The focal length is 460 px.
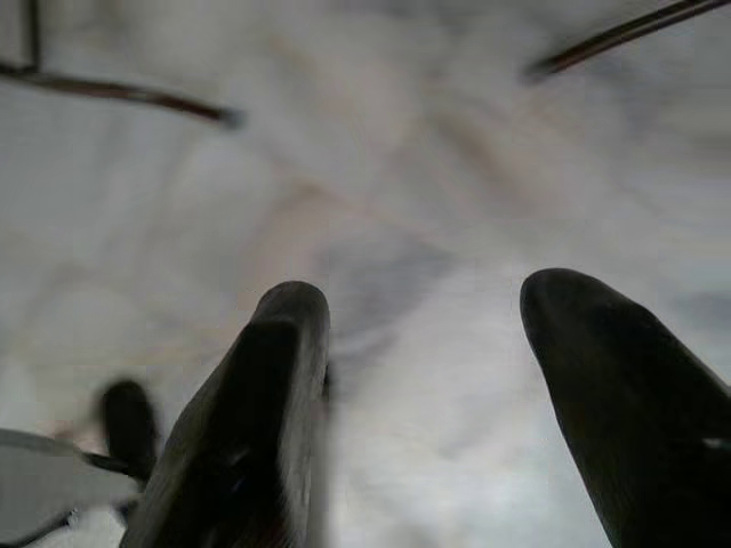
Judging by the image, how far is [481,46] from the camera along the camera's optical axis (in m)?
0.735

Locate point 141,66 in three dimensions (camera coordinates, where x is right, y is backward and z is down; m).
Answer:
(-0.368, -0.748, -0.334)

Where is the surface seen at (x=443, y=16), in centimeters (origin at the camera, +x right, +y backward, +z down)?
(12.7, -74.4, -41.4)

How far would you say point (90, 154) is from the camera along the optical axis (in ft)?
2.419

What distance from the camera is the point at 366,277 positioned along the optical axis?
2.093 feet

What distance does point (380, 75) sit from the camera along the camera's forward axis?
2.414 ft

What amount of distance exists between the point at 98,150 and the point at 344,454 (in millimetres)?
610

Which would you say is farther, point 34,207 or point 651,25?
point 34,207

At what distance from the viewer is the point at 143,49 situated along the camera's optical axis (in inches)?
29.55

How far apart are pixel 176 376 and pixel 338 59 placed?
54.4 centimetres

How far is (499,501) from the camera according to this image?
2.022 feet

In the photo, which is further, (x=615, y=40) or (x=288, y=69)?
(x=288, y=69)

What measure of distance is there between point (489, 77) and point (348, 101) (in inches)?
8.90

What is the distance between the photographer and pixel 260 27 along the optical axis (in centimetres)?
74.7

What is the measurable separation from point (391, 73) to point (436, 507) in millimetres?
649

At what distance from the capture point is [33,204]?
736 millimetres

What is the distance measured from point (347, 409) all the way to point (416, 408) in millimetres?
94

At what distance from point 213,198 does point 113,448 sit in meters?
0.366

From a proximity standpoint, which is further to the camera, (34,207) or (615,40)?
(34,207)

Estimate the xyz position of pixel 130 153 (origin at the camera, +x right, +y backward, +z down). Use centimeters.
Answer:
(-37.5, -73.0, -18.6)

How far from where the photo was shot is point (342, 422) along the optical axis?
62.9cm
